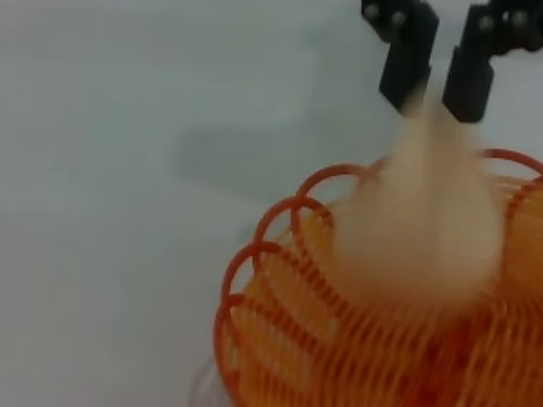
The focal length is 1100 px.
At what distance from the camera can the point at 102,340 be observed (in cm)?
41.0

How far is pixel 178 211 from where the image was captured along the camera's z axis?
1.586 feet

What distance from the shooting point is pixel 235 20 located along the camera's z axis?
0.66 m

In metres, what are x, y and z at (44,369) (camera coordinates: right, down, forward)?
(-0.081, 0.060, 0.396)

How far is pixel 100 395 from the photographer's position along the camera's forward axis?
15.15 inches

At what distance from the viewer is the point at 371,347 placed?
1.276 feet

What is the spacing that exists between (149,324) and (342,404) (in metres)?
0.09

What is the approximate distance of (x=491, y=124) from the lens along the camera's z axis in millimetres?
550

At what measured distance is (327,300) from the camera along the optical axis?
0.40 metres

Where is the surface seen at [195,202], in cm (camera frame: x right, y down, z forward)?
(-3.4, 0.0, 48.9)

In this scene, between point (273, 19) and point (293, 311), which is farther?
point (273, 19)

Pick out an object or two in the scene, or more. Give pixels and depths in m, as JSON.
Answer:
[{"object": "pastry", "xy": [420, 231], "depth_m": 0.387}, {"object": "basket", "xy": [447, 371], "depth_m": 0.377}]

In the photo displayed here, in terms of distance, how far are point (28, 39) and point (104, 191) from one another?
18.0 cm

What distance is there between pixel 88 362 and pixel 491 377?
0.14m

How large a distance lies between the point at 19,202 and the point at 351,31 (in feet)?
0.80

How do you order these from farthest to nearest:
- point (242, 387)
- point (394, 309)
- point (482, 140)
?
1. point (482, 140)
2. point (394, 309)
3. point (242, 387)

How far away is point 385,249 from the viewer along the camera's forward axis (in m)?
0.39

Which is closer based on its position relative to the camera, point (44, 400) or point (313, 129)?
point (44, 400)
